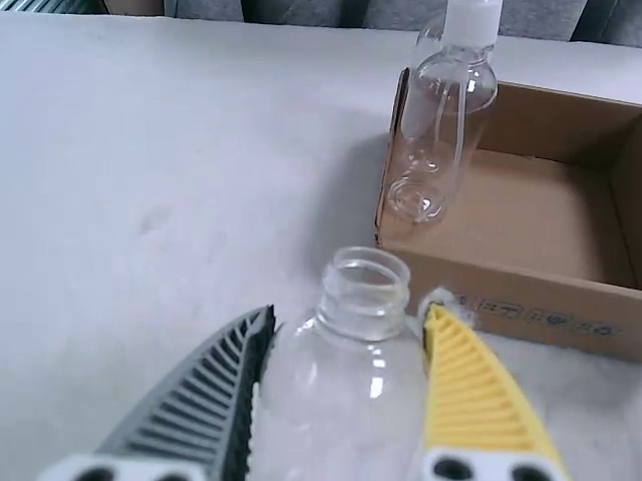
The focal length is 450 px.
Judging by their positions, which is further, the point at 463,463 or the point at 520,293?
the point at 520,293

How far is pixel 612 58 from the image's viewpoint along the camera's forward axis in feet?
1.35

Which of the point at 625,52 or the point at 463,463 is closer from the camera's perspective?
the point at 463,463

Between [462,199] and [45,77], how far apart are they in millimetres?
354

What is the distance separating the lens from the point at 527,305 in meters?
0.20

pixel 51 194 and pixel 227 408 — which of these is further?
pixel 51 194

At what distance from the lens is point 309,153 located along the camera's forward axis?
316mm

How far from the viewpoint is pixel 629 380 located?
212 mm

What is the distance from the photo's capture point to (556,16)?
426mm

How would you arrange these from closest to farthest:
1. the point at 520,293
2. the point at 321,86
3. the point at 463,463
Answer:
the point at 463,463
the point at 520,293
the point at 321,86

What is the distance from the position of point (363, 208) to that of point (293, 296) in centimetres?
7.7

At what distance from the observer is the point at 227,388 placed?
95mm

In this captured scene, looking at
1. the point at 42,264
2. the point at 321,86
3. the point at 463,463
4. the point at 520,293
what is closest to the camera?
the point at 463,463

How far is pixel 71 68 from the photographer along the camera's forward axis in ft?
1.29

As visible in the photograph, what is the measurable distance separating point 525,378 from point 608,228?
0.12 metres

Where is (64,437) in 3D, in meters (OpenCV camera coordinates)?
(-0.110, 0.084, 0.195)

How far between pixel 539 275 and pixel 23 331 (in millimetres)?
245

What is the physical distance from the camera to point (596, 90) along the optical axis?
37.5 cm

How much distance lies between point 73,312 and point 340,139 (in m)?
0.20

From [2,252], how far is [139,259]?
0.08 m

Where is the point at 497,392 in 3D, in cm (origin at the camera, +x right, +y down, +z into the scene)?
(3.6, 3.0, 9.3)

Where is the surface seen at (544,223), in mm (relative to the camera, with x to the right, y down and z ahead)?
(134, -12, 275)

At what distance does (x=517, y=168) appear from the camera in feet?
1.01
